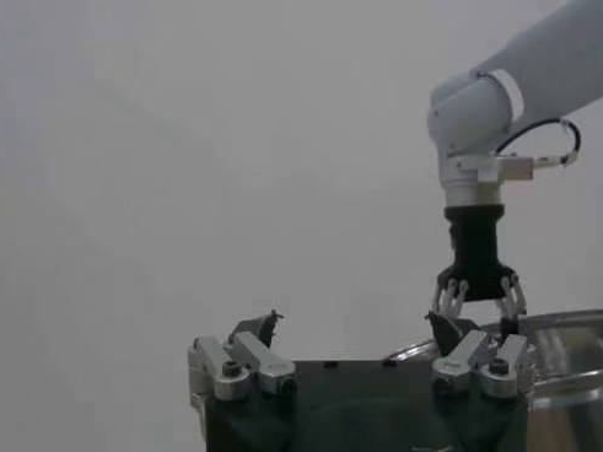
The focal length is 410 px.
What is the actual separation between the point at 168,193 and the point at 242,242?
145mm

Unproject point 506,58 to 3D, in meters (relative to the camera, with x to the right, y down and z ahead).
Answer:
(0.190, -0.156, 0.360)

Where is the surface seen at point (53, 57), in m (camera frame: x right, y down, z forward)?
(-0.404, -0.276, 0.688)

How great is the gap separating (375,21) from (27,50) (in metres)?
0.60

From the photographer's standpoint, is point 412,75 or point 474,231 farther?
point 412,75

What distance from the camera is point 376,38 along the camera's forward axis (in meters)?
0.76

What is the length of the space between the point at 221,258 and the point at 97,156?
259mm

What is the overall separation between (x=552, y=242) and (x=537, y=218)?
57mm

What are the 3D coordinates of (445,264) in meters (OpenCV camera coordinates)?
(0.264, 0.071, 0.723)

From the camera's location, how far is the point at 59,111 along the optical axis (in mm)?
681

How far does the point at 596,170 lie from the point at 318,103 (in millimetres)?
602

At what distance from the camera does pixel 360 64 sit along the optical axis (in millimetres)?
747

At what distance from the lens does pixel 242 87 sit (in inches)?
28.30

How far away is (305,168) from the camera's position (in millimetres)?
715

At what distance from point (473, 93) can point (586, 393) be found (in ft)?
0.87

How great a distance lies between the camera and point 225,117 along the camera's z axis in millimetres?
710

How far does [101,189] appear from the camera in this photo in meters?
0.68

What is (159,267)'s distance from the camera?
0.67 meters

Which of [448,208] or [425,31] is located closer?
[448,208]

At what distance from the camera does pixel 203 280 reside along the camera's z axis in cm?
67.6
